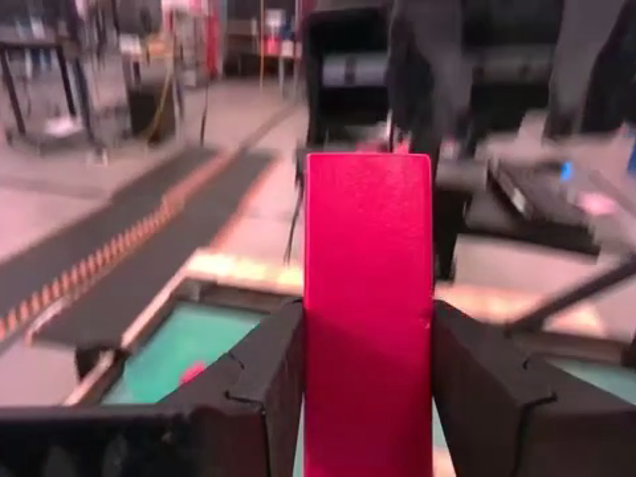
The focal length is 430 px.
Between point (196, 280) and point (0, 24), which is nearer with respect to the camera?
point (196, 280)

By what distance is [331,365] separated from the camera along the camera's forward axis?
9.7 centimetres

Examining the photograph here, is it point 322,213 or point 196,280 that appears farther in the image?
point 196,280

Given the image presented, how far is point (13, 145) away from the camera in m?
3.827

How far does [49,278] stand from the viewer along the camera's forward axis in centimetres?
215.3

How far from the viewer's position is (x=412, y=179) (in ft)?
0.323

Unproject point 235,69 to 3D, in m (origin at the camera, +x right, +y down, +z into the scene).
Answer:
(-1.056, -2.163, 5.525)

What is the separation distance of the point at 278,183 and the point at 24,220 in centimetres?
172.6

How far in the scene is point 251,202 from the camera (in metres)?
3.104

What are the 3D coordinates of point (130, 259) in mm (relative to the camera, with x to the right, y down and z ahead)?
(-1019, 112, 2351)

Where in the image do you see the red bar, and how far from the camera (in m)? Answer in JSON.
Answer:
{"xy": [367, 331], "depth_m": 0.097}

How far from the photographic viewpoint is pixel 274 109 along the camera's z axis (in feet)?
17.750

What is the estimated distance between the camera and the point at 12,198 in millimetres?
2937

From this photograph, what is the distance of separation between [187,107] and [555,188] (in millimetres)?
4824

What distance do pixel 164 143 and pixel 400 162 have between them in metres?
4.400

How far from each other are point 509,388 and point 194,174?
3635mm

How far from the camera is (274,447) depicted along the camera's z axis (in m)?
0.066

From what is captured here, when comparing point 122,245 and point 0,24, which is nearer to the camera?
point 122,245
